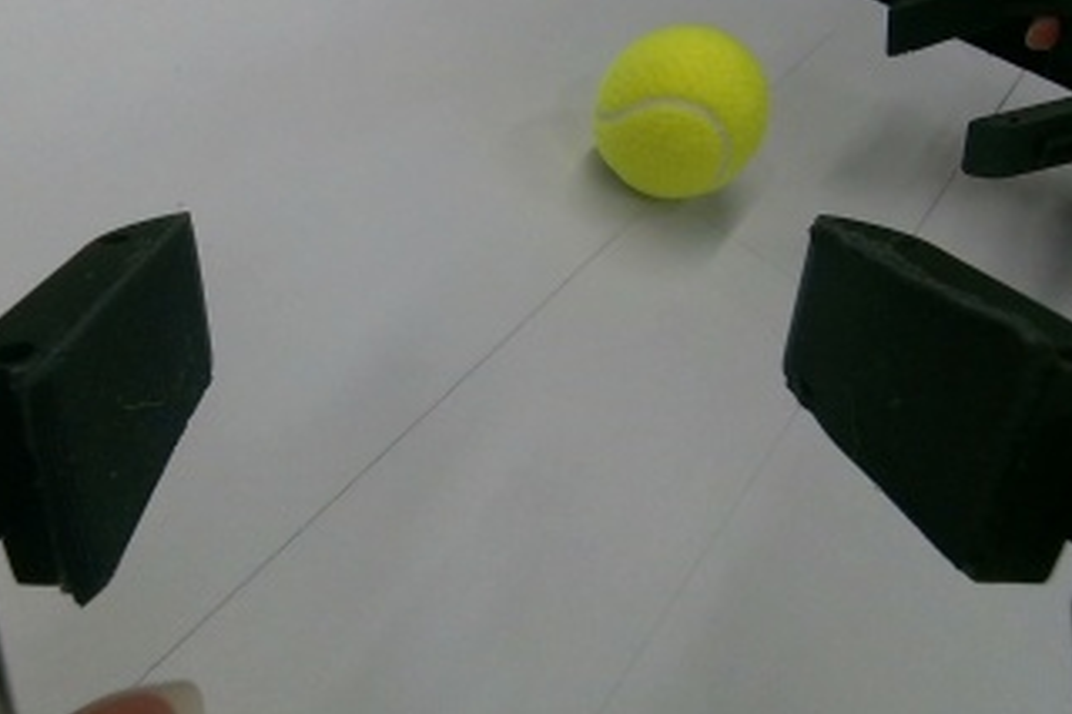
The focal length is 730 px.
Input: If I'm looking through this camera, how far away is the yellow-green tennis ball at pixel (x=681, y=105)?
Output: Roughly 26.1 cm from the viewpoint.
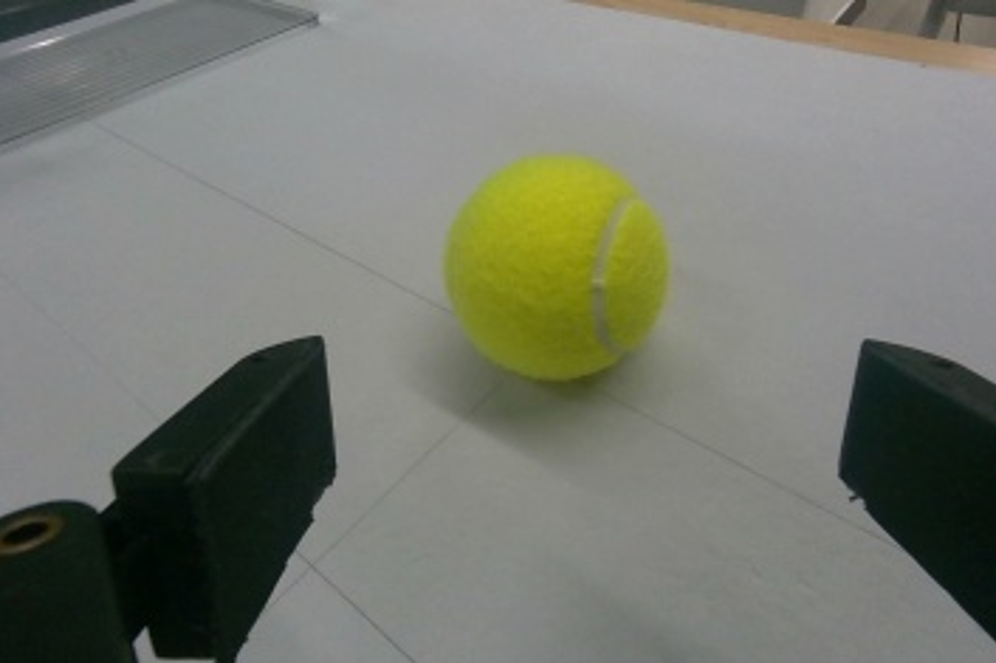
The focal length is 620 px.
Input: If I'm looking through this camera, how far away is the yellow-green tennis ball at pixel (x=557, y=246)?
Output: Roughly 15.7 cm from the viewpoint.
